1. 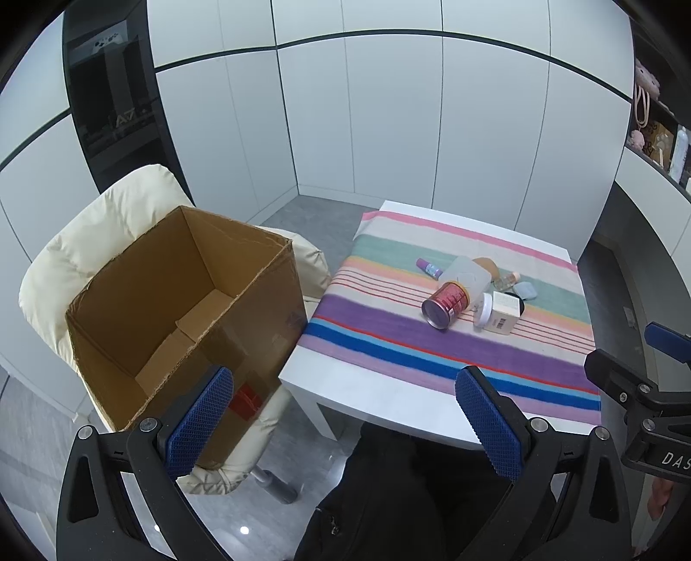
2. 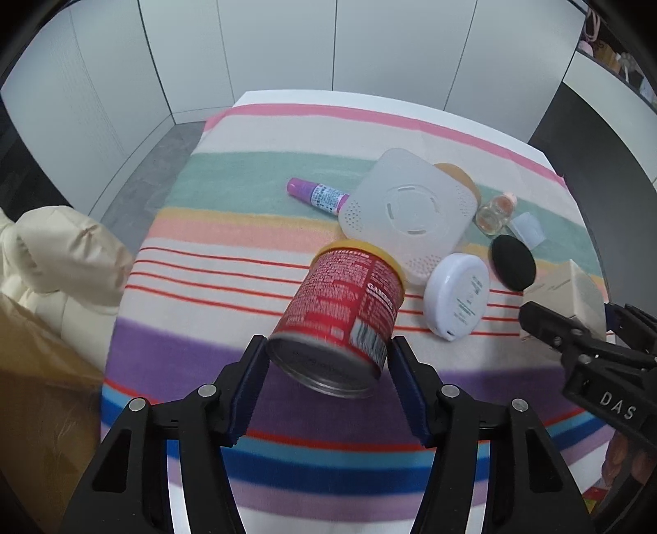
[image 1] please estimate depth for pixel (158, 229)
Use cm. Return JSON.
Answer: {"answer_cm": 37.2}
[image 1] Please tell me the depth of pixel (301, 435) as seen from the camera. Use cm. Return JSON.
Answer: {"answer_cm": 70.7}
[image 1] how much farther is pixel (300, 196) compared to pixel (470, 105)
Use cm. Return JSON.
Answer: {"answer_cm": 85.4}
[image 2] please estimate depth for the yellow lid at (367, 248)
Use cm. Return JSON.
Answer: {"answer_cm": 12.1}
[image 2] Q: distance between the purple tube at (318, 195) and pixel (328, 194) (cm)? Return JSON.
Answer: {"answer_cm": 0.8}
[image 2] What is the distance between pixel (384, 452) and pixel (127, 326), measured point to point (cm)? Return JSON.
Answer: {"answer_cm": 20.7}
